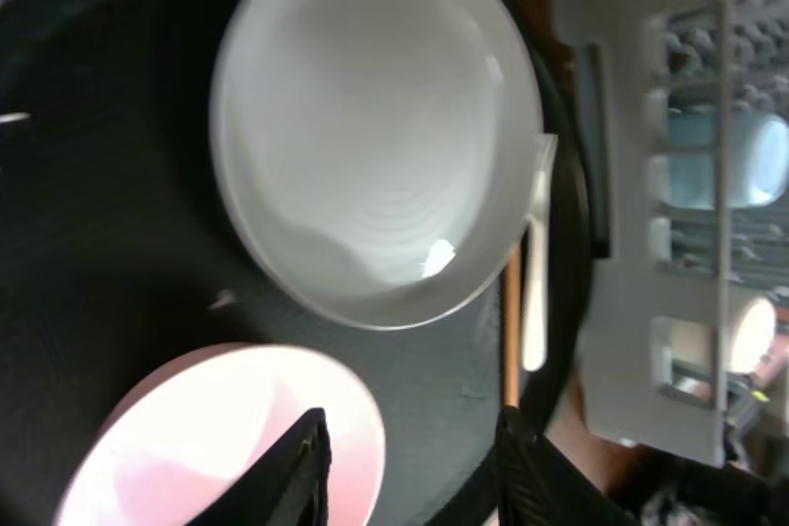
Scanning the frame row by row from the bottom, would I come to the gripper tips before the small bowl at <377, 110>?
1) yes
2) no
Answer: 1
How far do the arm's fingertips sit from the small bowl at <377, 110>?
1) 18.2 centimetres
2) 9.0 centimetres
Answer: 1
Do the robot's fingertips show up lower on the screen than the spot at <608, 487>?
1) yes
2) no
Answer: 2
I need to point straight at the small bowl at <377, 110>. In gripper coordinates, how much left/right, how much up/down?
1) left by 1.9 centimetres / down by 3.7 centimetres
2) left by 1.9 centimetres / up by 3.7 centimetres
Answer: 2
